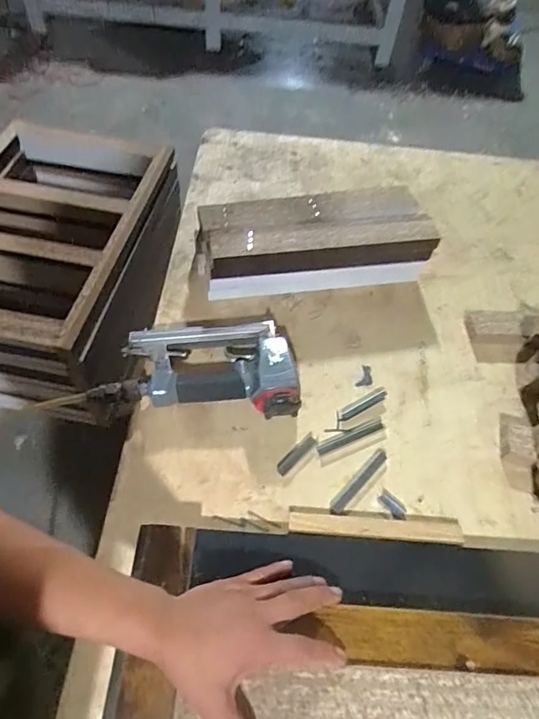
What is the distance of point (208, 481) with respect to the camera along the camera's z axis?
1.653 feet

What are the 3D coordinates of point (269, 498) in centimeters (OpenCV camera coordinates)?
(0.0, 14.9, 49.9)

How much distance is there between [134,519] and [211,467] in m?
0.094

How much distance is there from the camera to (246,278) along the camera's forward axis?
2.053 feet

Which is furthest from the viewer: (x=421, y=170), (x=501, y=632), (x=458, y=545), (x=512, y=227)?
(x=421, y=170)

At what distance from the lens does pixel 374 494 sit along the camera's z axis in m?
0.509

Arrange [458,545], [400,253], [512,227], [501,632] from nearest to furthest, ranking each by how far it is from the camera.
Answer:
[501,632] → [458,545] → [400,253] → [512,227]

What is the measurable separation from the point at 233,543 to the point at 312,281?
0.365 m

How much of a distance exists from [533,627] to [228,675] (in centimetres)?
27.6

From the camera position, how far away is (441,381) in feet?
1.976

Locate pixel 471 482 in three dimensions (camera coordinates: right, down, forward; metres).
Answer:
(0.230, 0.140, 0.528)

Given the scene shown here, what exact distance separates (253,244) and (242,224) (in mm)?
47

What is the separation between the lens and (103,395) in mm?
533

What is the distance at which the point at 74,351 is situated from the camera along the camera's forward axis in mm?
745

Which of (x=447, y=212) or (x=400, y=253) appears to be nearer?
(x=400, y=253)

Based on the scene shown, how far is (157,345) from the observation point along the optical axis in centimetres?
57.5

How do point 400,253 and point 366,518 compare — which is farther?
point 400,253

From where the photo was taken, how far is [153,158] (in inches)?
40.23

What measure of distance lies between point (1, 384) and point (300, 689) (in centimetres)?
77.2

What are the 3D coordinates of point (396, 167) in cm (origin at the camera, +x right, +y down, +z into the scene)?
(24.2, -36.6, 88.3)

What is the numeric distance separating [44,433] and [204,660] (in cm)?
118.2

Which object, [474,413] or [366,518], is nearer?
[366,518]

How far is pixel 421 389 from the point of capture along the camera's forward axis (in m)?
0.592
